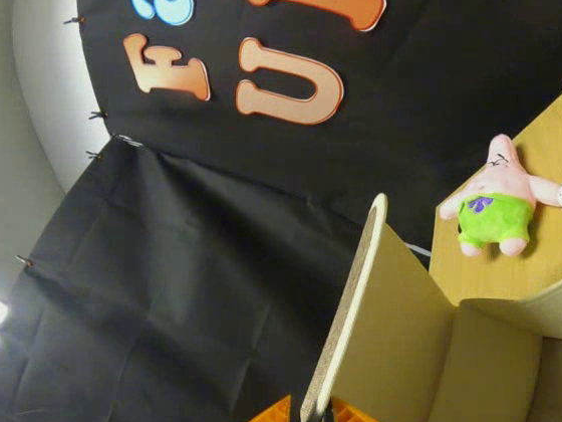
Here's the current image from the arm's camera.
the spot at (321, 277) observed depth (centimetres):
103
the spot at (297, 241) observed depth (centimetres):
108
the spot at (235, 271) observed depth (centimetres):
103
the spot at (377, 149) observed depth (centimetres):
89
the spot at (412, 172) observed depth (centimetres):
90
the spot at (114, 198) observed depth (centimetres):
119
